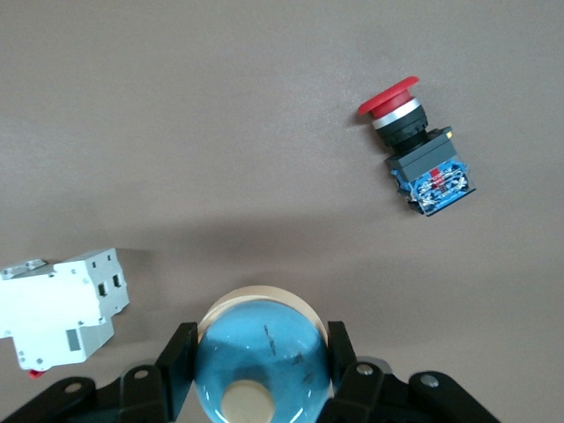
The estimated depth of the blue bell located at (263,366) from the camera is 126 mm.
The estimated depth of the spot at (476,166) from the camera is 223 mm.
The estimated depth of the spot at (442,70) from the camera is 215 mm.
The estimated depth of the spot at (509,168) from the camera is 222 mm.
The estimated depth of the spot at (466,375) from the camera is 243 mm.
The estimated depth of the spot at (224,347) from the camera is 132 mm.
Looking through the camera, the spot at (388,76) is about 218 mm away.
